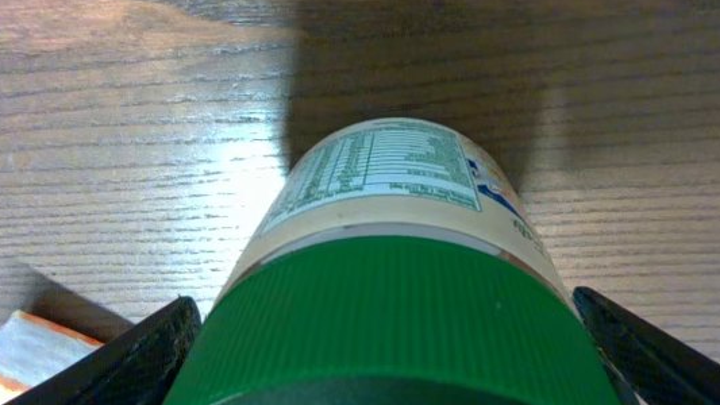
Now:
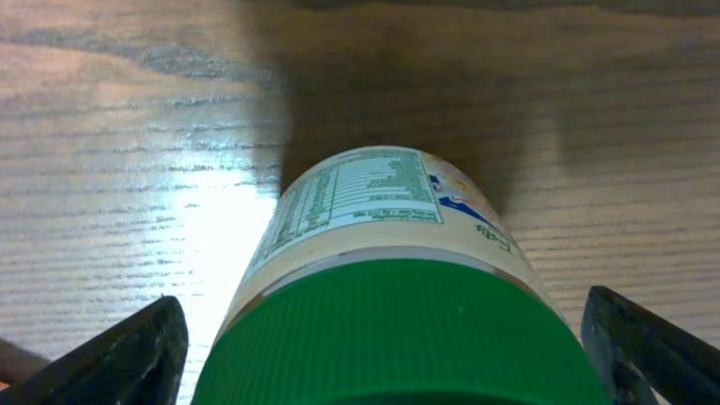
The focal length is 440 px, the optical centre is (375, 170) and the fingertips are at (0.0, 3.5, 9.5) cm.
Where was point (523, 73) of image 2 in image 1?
[593, 13]
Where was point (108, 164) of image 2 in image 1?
[156, 115]
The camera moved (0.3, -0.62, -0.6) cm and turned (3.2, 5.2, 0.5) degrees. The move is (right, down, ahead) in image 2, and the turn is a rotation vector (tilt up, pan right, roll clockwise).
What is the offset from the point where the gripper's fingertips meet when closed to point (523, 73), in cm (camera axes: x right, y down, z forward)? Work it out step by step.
Match in image 1: (593, 13)
Lens distortion: small
With the camera's turn undone = (593, 13) rotated by (-3.2, -5.2, -0.5) degrees = (541, 44)
Parallax in y = 44 - 73 = -29 px
Pixels from centre = 44 - 170 = -126 px
Depth = (focal length × move down - pixels from centre × move ahead) / parallax = (440 × (-0.62) - (-126) × (-0.6)) / (-29) = (-272.8 - 75.6) / (-29) = -348.4 / (-29) = 12.0 cm
Right of the camera = (x - centre x) × depth / focal length = (523 - 375) × 12.0 / 440 = 4.0 cm
Down from the camera = (y - centre y) × depth / focal length = (73 - 170) × 12.0 / 440 = -2.6 cm
From the fingertips = (right, down, depth) - fingertips = (4.0, -2.6, 12.0) - (0.0, 3.5, 9.5) = (4.0, -6.1, 2.5) cm
Would the fingertips close on that exact spot? no
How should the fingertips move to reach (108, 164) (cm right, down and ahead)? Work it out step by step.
Match in image 1: (156, 115)
Lens distortion: small
With the camera's turn undone = (156, 115) rotated by (-3.2, -5.2, -0.5) degrees = (105, 140)
Parallax in y = 140 - 164 = -24 px
Pixels from centre = 140 - 170 = -30 px
Depth = (focal length × move down - pixels from centre × move ahead) / parallax = (440 × (-0.62) - (-30) × (-0.6)) / (-24) = (-272.8 - 18) / (-24) = -290.8 / (-24) = 12.1 cm
Right of the camera = (x - centre x) × depth / focal length = (108 - 375) × 12.1 / 440 = -7.3 cm
Down from the camera = (y - centre y) × depth / focal length = (164 - 170) × 12.1 / 440 = -0.2 cm
From the fingertips = (right, down, depth) - fingertips = (-7.3, -0.2, 12.1) - (0.0, 3.5, 9.5) = (-7.3, -3.7, 2.6) cm
Would the fingertips close on that exact spot? no
